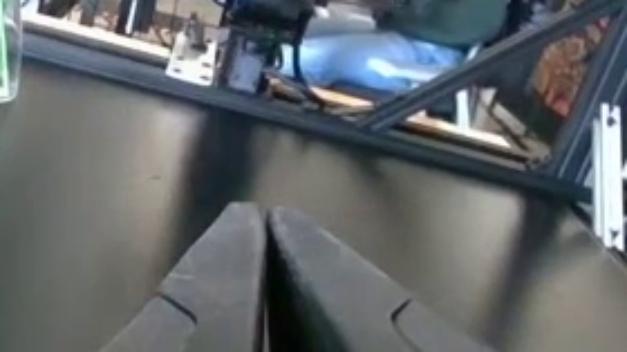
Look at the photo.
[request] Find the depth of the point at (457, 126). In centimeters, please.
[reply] 89.4 cm.
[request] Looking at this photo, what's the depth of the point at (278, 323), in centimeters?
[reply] 9.3 cm.
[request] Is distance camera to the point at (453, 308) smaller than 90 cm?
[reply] Yes.
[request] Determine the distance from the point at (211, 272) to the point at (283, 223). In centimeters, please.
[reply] 2.0 cm.
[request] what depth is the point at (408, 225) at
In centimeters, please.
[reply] 62.9 cm.
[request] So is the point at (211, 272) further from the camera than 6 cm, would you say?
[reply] Yes.
